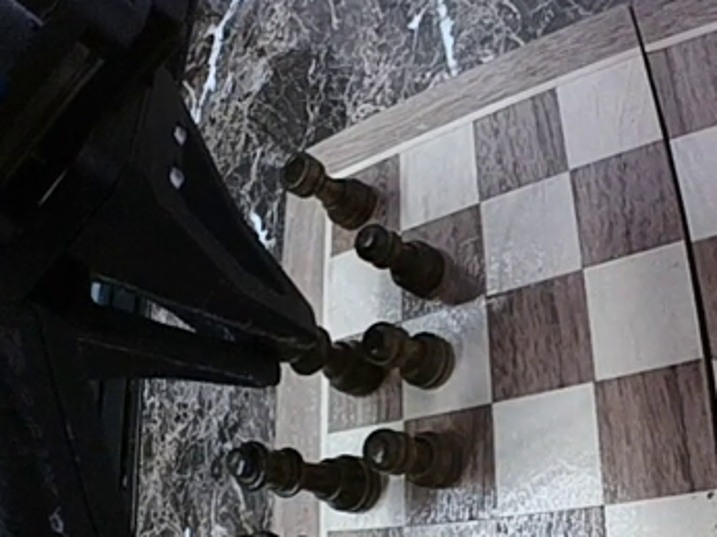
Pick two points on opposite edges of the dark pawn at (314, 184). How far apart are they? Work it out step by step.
Physical span ≈ 3.4 cm
Opposite edges: (282, 168), (371, 214)
Apparent span = √((371 - 282)² + (214 - 168)²) = 100 px
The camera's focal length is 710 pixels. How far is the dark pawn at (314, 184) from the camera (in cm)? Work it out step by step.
Distance = focal length × physical span / apparent span = 710 × 3.4 / 100 = 24.1 cm
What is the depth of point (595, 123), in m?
0.188
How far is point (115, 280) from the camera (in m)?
0.126
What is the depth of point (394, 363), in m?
0.185
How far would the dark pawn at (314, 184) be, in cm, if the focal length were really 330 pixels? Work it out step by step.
Distance = focal length × physical span / apparent span = 330 × 3.4 / 100 = 11.2 cm
